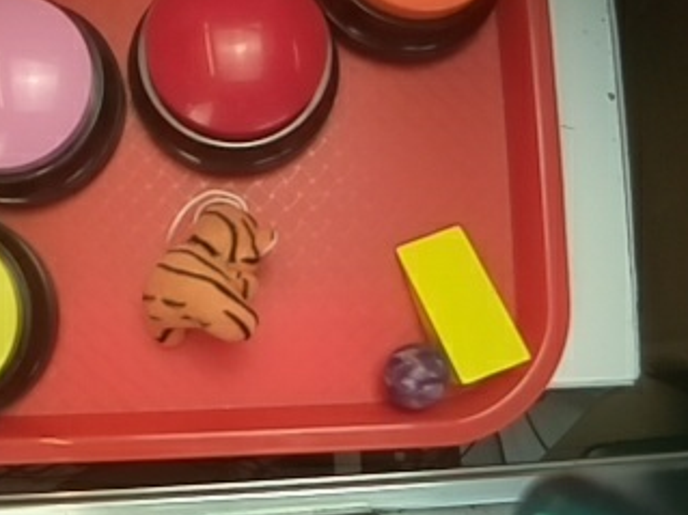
- Which half of the photo would you search to find the orange striped plush toy, right or left?
1. left
2. right
- 1. left
- If the yellow wedge block near column 462, row 304 and the orange striped plush toy were packed in a box in reverse order from how the photo shows them, which side would the orange striped plush toy be on, right or left?
1. right
2. left
- 1. right
- Suppose the image is mirrored across its vertical midline. Is the yellow wedge block near column 462, row 304 then left or right of centre?
1. left
2. right
- 1. left
